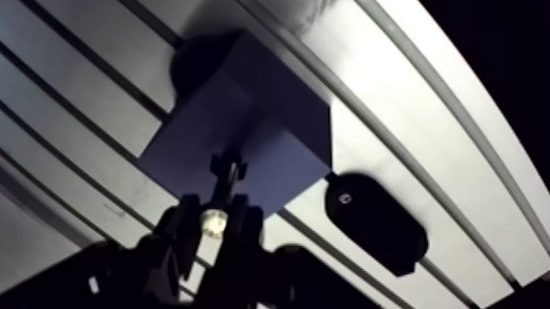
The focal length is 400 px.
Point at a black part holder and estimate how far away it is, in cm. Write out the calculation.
Position in the image: (375, 220)
Edges: (354, 241), (394, 198)
Size in pixels = √((394 - 354)² + (241 - 198)²) = 59 px
True size ≈ 4.4 cm
Depth = focal length × true size / size in pixels = 400 × 4.4 / 59 = 29.8 cm
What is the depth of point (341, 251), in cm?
33.1
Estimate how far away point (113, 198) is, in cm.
32.4
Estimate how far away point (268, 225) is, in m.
0.320
